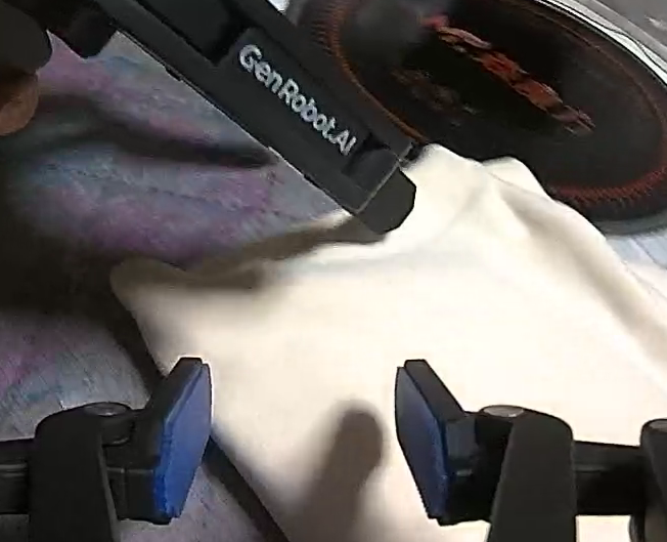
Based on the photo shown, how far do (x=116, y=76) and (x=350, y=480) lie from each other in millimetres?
198

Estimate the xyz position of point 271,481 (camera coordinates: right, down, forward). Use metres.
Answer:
(-0.015, 0.052, 0.184)

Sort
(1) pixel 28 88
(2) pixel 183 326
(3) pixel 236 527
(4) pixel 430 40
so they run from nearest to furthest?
1. (1) pixel 28 88
2. (3) pixel 236 527
3. (2) pixel 183 326
4. (4) pixel 430 40

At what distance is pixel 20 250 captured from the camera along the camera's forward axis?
227mm

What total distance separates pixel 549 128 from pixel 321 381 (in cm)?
21.6

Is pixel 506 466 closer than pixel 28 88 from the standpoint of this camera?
Yes

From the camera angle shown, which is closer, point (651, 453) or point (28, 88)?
point (651, 453)

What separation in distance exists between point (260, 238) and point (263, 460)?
9.2 cm

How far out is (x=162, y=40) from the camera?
0.399 ft

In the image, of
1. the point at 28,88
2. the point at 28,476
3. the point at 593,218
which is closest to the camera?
the point at 28,476

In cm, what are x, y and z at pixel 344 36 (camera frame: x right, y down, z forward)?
(0.6, -11.9, 37.6)

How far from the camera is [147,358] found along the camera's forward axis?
0.213 metres

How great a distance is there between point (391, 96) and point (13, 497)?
289 mm

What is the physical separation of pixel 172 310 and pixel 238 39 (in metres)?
0.100

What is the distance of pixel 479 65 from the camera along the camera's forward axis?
0.388 meters

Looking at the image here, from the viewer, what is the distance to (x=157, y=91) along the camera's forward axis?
0.981 ft

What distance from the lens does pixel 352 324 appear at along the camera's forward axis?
21.6 cm

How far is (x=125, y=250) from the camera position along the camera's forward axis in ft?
0.780

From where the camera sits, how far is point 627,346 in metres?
0.228

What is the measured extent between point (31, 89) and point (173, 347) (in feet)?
0.262

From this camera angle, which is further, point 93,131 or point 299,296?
point 93,131

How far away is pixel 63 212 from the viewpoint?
24.2cm

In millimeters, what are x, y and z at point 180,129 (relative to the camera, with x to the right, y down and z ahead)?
(-59, -54, 286)
